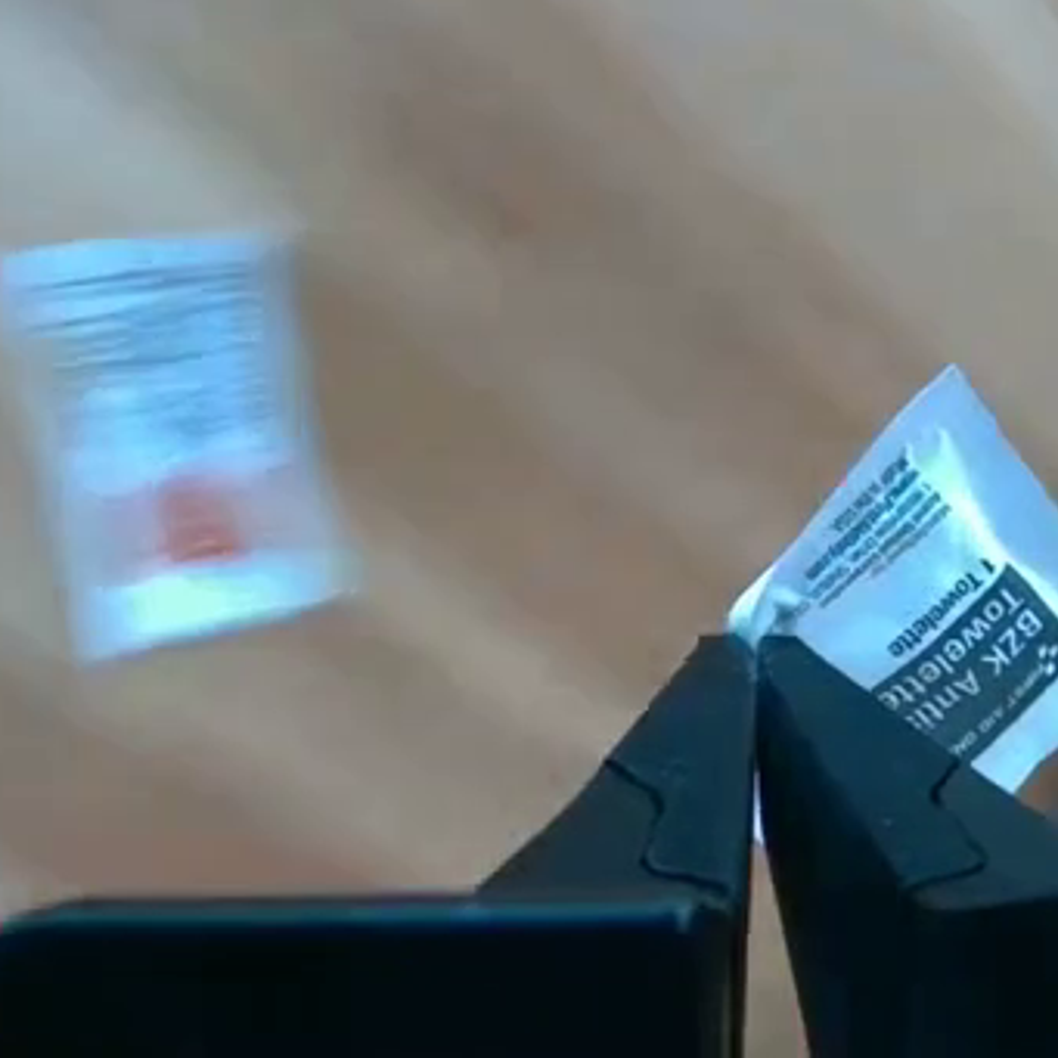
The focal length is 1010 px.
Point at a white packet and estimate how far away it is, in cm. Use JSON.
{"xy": [147, 318], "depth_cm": 15.0}
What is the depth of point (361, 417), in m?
0.160
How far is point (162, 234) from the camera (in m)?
0.146
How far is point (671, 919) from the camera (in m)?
0.036
